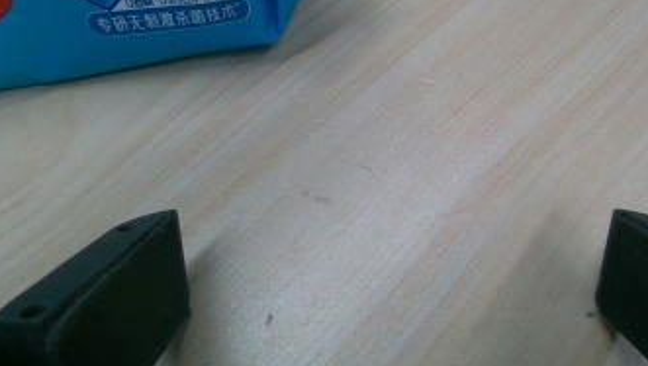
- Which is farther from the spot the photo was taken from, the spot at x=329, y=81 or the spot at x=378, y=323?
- Comparing the spot at x=329, y=81 with the spot at x=378, y=323, the object at greater depth is the spot at x=329, y=81.
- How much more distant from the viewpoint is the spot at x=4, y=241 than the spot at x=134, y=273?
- Behind the spot at x=134, y=273, at a greater camera distance, sits the spot at x=4, y=241, by 39 mm.
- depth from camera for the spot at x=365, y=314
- From the look of it, the spot at x=365, y=314 is 95 mm from the camera.
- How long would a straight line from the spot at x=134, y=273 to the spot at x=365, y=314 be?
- The estimated distance from the spot at x=365, y=314 to the spot at x=134, y=273 is 50 mm.
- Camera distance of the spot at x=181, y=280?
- Looking through the camera, the spot at x=181, y=280 is about 84 mm away.
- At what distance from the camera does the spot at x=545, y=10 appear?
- The camera sees the spot at x=545, y=10 at a depth of 139 mm.
